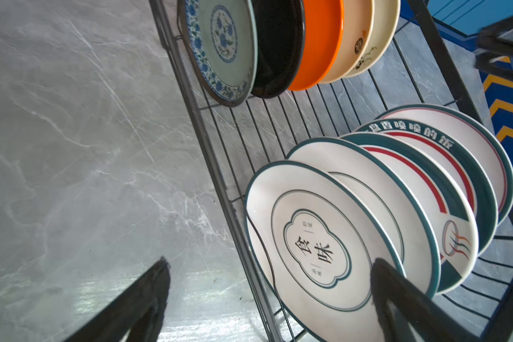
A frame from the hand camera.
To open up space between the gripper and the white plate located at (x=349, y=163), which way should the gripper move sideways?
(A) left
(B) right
A
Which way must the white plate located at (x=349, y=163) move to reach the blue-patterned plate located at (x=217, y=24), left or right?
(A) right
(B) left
B
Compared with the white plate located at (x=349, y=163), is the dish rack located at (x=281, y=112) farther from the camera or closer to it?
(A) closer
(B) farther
B
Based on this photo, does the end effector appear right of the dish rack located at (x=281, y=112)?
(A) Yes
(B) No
B
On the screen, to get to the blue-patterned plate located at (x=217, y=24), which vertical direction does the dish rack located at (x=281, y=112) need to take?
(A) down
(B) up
B
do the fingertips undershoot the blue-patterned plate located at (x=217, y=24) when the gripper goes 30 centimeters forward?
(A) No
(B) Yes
A
